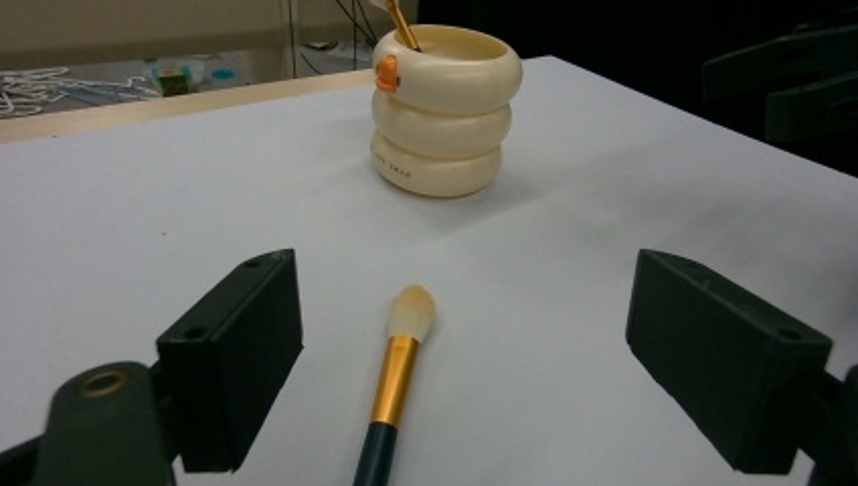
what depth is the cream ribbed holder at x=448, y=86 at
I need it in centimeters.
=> about 26.8 cm
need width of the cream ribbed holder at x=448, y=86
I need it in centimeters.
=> about 9.6 cm
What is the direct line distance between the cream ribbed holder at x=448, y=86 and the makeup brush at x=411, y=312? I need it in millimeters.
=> about 140 mm
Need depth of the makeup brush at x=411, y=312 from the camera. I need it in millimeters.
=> about 226 mm
